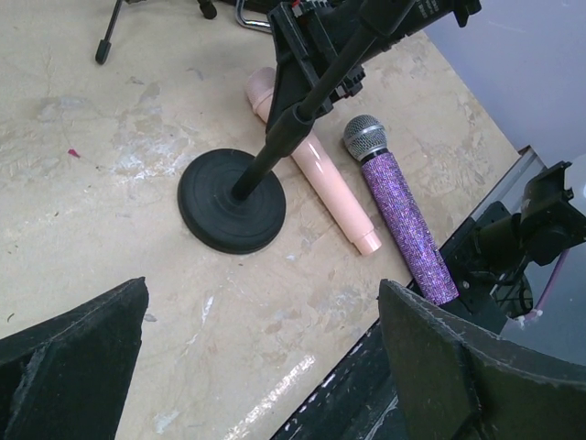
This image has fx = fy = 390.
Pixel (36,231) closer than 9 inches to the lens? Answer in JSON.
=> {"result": false}
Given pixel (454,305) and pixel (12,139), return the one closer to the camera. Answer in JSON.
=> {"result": "pixel (12,139)"}
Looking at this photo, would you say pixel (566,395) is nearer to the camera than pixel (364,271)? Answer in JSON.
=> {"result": true}
